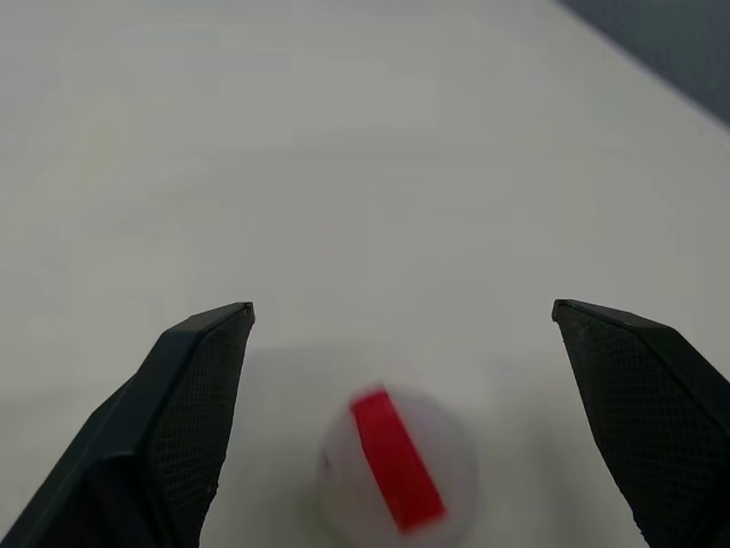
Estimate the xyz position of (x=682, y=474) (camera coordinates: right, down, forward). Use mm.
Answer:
(47, 28, 64)

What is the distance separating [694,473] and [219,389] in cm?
7.4

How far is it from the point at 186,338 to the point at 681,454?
0.251 ft

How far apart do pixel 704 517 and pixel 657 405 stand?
16mm

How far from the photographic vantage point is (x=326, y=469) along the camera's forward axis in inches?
3.87

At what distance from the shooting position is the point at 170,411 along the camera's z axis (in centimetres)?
6.3

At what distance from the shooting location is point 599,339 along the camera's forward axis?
85 millimetres

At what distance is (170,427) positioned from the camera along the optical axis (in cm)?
6.3

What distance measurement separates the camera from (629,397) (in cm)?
7.4

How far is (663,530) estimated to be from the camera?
68mm

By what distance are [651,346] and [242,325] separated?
2.95 inches

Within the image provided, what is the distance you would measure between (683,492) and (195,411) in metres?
0.073

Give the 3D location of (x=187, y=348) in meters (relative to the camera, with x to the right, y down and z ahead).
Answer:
(-0.027, 0.012, 0.071)

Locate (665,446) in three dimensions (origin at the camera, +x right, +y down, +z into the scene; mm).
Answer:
(46, 26, 66)

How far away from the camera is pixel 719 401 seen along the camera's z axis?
0.202 ft

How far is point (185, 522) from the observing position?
2.55 inches

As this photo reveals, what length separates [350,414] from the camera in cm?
10.3
